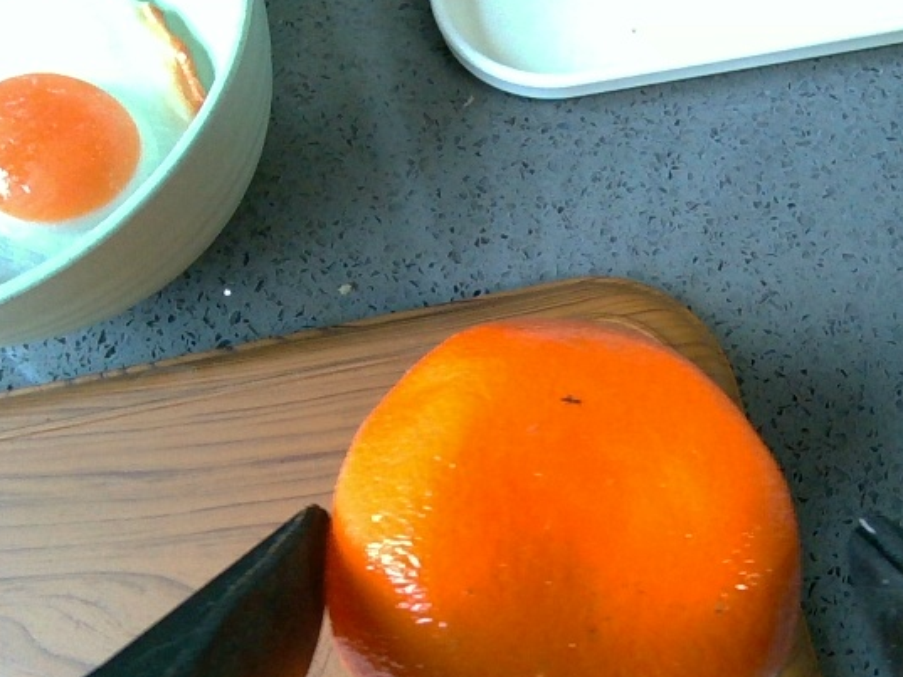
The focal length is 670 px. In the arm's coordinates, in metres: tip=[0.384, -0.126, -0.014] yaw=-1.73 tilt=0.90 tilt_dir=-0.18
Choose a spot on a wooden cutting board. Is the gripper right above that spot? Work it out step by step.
Wooden cutting board: at (135, 479)
Where the gripper would land: (583, 530)
Gap right in the picture ≈ -0.096 m
Gap up in the picture ≈ 0.017 m
Picture right, in the arm's axes = (cos(yaw), sin(yaw)) = (cos(-1.73), sin(-1.73)) = (-0.159, -0.987)
Picture up, in the arm's axes = (-sin(yaw), cos(yaw)) = (0.987, -0.159)
Move = gap right × picture right + gap up × picture up = -0.096 × (-0.159, -0.987) + 0.017 × (0.987, -0.159) = (0.032, 0.092) m
Target = tip + move = (0.384, -0.126) + (0.032, 0.092) = (0.416, -0.034) m
Distance to move = √(0.032² + 0.092²) = 0.097 m
Lined up (within 0.02 m)? 0.097 ≥ 0.02, so no
